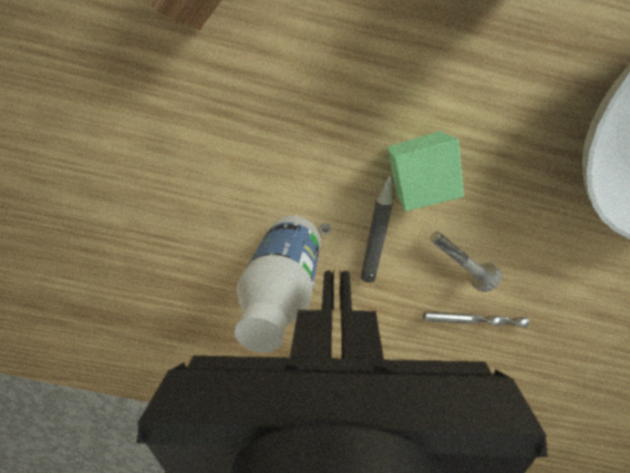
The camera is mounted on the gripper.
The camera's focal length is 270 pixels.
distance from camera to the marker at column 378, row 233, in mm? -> about 246mm
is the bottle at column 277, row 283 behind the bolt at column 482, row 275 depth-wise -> no
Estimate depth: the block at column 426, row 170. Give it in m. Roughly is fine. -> about 0.19m
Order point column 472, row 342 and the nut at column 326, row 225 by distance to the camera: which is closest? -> the nut at column 326, row 225
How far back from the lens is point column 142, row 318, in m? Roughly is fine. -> about 0.36m
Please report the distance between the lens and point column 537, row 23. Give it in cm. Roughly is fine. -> about 18cm
